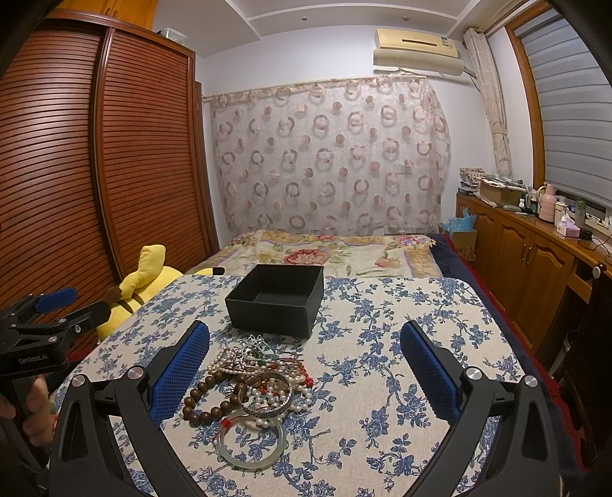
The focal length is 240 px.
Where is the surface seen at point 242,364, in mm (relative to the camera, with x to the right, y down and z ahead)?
(-79, 135, 270)

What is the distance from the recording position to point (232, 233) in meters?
2.477

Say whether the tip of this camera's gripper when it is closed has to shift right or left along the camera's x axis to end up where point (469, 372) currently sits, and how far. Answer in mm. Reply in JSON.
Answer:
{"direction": "right", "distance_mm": 56}

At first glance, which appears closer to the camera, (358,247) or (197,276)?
(197,276)

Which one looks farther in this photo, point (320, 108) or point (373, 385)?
point (320, 108)

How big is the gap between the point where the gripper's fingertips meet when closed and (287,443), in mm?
154

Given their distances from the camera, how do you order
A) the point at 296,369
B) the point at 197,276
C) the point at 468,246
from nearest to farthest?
the point at 296,369 < the point at 197,276 < the point at 468,246

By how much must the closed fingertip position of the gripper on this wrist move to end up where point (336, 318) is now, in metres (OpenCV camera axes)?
(0.049, 0.059, 0.233)

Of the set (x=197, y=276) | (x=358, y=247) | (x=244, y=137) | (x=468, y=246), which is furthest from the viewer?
(x=244, y=137)

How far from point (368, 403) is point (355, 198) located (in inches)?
81.72

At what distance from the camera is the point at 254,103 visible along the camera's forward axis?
190.8 cm

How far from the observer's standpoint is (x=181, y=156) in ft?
3.766

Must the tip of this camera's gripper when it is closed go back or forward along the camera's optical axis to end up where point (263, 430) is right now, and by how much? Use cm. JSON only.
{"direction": "forward", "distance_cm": 6.4}

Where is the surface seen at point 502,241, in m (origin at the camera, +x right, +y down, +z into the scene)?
(1.344, -0.110, 1.184)

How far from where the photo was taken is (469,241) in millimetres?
1551

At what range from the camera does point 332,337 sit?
0.324 m

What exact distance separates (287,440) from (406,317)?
0.256 meters

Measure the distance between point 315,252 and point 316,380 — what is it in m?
1.134

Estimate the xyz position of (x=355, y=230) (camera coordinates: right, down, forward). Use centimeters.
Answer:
(49.3, -26.3, 223.7)

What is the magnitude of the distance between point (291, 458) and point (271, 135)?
2319 millimetres

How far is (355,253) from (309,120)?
1.406 m

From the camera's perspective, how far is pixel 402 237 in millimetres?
1467

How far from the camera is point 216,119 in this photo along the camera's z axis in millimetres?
2014

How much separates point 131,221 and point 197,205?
0.553m

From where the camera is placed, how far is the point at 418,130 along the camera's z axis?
1735 mm

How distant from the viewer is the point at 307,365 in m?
0.278

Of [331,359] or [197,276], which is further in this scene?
[197,276]
